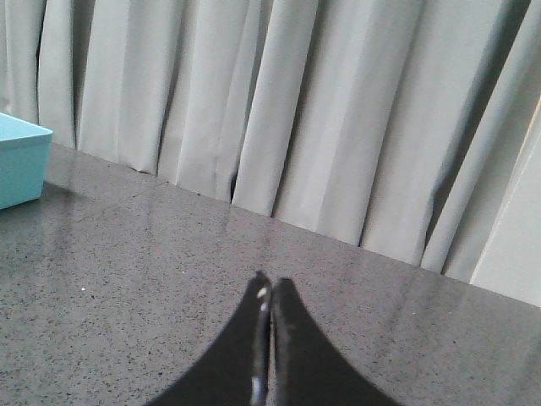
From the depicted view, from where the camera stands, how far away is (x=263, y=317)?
0.293 ft

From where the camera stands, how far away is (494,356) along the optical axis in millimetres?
508

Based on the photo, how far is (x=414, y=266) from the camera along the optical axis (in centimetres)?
70.6

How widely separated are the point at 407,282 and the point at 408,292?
0.090 ft

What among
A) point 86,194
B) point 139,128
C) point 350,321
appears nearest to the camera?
point 350,321

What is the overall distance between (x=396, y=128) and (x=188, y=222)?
36.7 centimetres

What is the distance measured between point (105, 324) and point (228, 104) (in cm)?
42.2

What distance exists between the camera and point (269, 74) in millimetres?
674

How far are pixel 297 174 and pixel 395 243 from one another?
20.7cm

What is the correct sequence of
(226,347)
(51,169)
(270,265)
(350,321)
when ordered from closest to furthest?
(226,347) → (350,321) → (270,265) → (51,169)

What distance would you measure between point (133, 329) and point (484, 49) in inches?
23.09

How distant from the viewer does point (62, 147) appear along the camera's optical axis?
84.6cm

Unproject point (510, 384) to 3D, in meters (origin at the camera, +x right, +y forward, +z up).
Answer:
(0.264, 0.463, -0.211)

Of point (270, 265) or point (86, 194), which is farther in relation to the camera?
point (86, 194)

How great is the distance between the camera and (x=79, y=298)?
43.4 cm

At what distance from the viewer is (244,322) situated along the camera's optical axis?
87mm

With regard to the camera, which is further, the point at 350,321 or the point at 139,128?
the point at 139,128

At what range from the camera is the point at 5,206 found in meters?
0.563

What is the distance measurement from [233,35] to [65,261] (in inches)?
16.81

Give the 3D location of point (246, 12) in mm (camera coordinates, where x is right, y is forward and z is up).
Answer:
(-44, 668, 292)

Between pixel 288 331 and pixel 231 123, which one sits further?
pixel 231 123

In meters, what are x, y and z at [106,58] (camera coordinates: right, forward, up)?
(-0.304, 0.761, 0.247)

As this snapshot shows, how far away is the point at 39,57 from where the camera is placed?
2.660 ft
